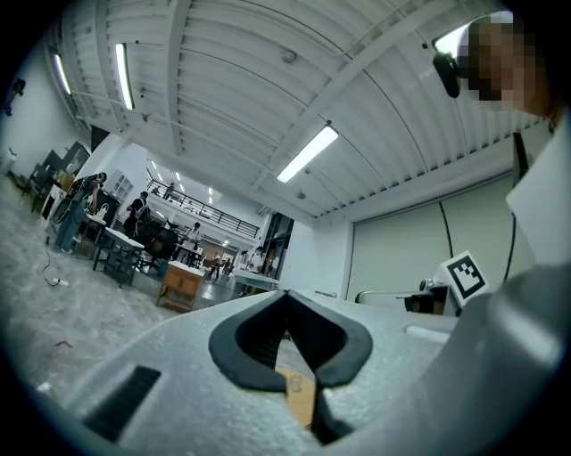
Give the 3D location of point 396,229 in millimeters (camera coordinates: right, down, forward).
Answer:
(2009, 97, 2037)

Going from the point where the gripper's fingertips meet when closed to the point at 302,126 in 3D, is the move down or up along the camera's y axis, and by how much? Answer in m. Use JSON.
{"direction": "up", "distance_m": 1.303}

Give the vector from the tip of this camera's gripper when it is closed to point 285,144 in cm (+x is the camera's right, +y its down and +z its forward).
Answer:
(-1.6, -121.9, 169.5)

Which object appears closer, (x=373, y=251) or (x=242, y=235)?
(x=373, y=251)

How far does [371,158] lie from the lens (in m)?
1.650

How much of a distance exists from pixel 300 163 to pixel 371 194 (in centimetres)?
162.5

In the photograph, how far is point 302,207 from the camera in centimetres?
346.2

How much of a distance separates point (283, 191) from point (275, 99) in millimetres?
1912

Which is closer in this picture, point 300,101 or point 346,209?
point 300,101

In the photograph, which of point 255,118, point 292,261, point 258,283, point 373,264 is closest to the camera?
point 255,118

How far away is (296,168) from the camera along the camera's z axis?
1.842 meters

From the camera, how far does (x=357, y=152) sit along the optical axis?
165.9 centimetres

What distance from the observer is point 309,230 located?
392.8 cm

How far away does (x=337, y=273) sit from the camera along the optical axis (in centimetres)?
250.4

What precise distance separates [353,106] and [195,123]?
237.9cm

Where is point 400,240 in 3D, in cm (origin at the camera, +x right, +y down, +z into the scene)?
(198.0, 29.3, 191.0)

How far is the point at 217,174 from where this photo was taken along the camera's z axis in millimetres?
2673

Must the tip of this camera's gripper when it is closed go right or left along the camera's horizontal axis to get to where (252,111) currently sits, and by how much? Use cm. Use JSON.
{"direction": "left", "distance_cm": 45.6}

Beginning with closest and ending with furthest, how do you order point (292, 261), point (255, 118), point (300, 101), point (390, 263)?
point (300, 101) → point (255, 118) → point (390, 263) → point (292, 261)

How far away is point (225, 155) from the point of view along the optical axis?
2328 millimetres

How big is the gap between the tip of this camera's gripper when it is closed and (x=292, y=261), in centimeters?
405.6

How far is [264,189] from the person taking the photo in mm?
3099

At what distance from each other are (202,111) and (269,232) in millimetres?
4829

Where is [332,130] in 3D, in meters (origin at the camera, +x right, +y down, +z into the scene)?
(0.485, -0.976, 1.193)

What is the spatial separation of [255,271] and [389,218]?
353.8 centimetres

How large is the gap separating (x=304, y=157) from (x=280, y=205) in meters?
1.775

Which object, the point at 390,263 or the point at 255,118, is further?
the point at 390,263
